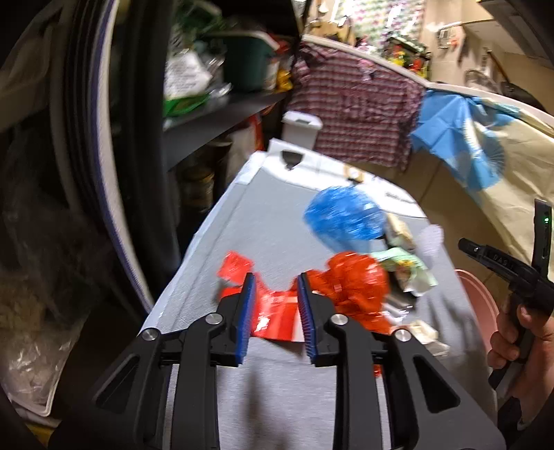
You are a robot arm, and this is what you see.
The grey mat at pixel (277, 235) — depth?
approximately 30.0 cm
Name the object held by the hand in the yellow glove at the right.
The hand is bare, with no yellow glove; it holds a black device.
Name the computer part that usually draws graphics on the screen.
The graphics card (GPU)
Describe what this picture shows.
A black gripper reaches over a grey table scattered with crumpled bags and packets, while a hand holds another black device at the right and a dark shelf stands at the left.
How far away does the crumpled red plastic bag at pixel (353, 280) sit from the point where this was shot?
approximately 18.2 cm
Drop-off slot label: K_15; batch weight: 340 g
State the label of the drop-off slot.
The drop-off slot is labelled K_15.
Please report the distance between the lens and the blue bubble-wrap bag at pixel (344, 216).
approximately 30.5 cm
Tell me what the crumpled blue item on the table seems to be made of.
Thin plastic
